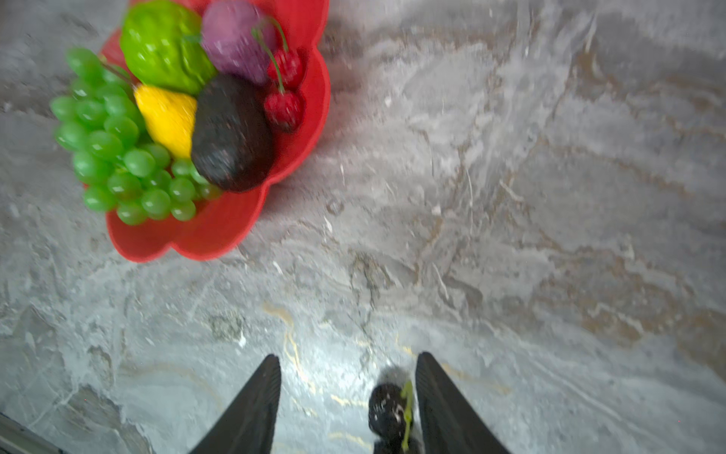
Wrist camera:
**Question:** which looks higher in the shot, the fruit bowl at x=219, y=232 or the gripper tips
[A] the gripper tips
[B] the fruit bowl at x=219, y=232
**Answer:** [B] the fruit bowl at x=219, y=232

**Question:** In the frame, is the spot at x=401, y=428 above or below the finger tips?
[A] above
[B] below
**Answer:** [B] below

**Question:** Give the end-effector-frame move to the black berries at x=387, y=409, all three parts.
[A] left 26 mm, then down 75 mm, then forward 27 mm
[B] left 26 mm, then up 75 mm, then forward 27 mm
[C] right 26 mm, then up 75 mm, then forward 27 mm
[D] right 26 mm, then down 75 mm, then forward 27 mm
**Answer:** [D] right 26 mm, then down 75 mm, then forward 27 mm

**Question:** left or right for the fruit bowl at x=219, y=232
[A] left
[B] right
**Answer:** [A] left

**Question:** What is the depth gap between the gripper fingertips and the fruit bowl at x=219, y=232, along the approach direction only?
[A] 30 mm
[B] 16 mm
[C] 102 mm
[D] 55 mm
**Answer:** [C] 102 mm

